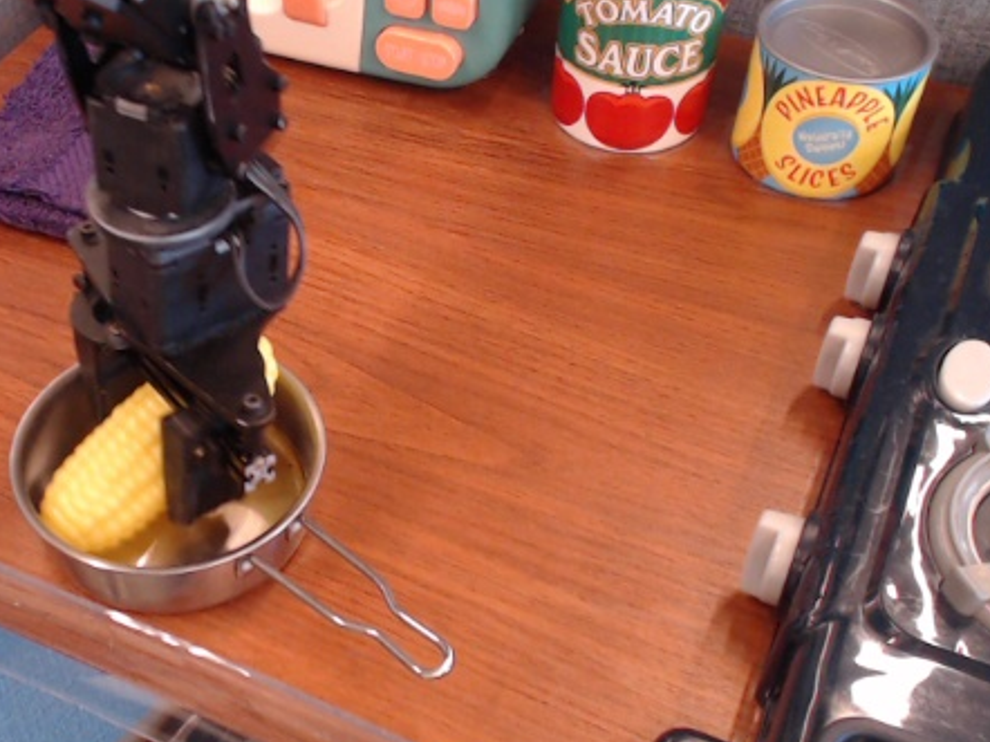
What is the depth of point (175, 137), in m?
0.34
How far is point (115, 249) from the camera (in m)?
0.38
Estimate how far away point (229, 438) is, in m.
0.39
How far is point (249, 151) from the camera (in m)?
0.36
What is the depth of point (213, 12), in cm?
31.4
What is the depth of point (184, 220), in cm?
35.9
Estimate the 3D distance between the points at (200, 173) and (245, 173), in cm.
2.7
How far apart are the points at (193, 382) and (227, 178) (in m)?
0.06
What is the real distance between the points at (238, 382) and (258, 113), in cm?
7.5
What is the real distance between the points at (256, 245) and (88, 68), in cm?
6.8
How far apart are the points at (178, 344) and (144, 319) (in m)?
0.01
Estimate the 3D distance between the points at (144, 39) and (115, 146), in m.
0.06
